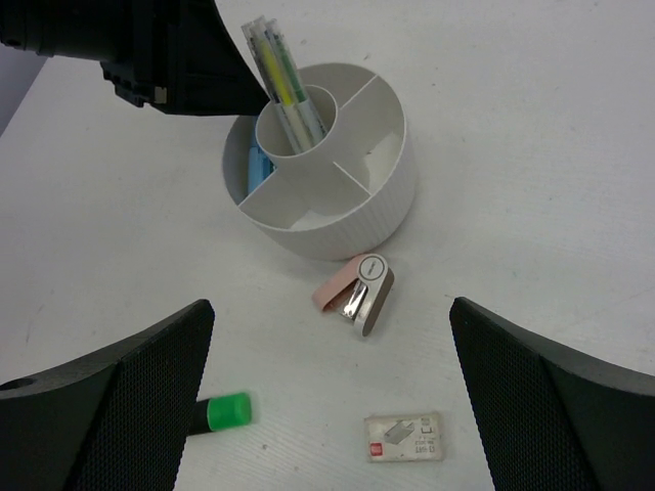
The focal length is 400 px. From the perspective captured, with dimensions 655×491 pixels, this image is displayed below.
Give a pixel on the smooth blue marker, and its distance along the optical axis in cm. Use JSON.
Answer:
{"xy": [256, 169], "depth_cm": 32.1}

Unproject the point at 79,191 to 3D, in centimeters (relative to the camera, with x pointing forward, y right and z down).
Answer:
(51.1, -32.9, -7.7)

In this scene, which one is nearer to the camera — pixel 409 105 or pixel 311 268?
pixel 311 268

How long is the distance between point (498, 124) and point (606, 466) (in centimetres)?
35.1

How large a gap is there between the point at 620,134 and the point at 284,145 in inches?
10.85

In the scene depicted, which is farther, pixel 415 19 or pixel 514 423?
pixel 415 19

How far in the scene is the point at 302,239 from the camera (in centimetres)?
30.2

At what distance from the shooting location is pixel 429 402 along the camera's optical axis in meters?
0.302

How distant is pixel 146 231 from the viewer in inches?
17.74

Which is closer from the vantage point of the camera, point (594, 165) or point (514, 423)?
point (514, 423)

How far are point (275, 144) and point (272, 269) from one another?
128 millimetres

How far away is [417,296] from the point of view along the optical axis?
0.333 meters

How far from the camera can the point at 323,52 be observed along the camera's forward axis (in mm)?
463

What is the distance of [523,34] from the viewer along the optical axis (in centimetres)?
39.0

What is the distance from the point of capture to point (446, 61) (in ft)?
1.332

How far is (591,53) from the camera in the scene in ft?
1.183

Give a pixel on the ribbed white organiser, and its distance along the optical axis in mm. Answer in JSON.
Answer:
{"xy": [338, 230], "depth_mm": 290}

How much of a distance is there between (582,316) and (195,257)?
351 mm

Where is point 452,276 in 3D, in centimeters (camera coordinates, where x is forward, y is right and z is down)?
(33.0, 9.6, 2.0)
